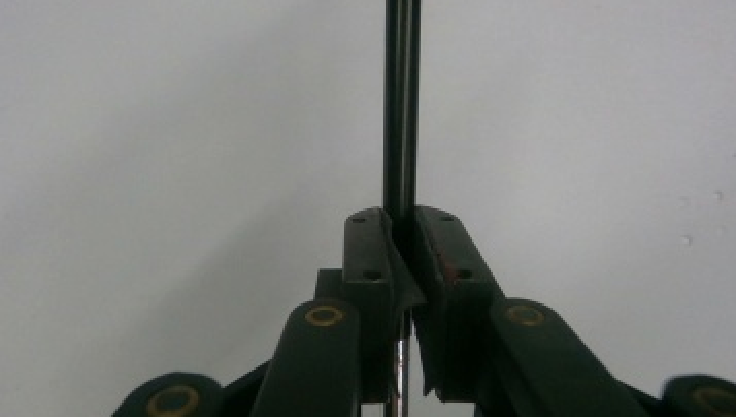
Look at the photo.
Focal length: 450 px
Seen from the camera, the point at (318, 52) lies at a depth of 18.0cm.
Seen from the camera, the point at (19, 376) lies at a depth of 15.8cm.
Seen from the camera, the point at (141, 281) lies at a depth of 16.6cm.
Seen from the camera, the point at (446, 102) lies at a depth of 18.3cm.
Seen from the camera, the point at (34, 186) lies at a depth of 16.6cm.
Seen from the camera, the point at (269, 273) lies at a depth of 17.0cm.
